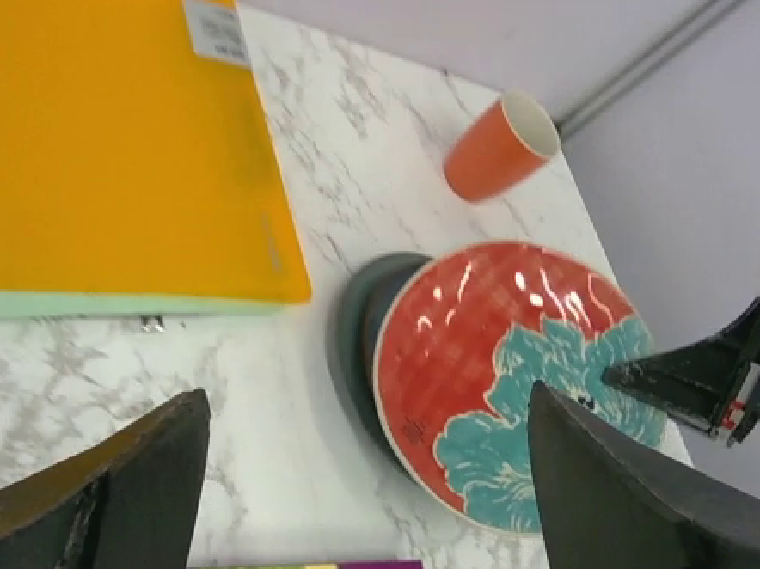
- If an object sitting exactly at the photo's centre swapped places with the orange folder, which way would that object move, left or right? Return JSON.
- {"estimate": "left"}
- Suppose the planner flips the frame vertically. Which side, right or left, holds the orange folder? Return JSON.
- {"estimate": "left"}
